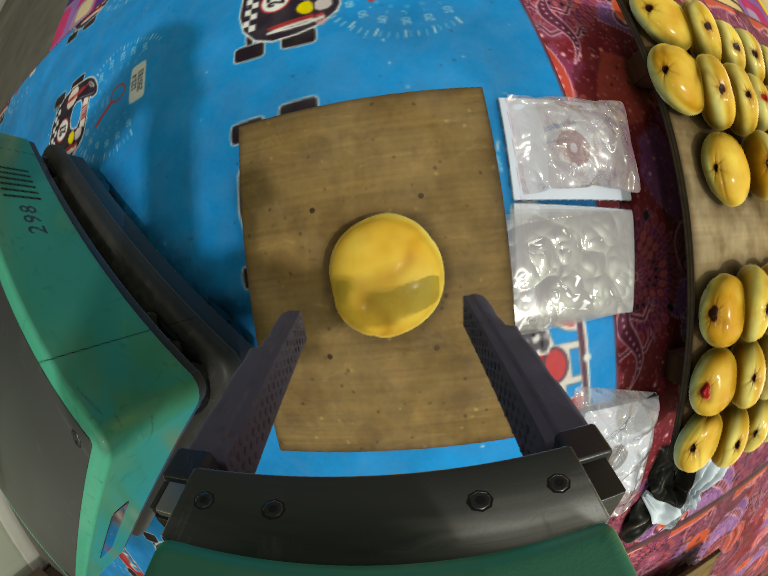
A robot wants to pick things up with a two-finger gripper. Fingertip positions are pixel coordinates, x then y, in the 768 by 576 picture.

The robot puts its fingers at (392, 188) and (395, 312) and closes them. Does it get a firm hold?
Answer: No

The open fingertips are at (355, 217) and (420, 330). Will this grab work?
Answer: Yes

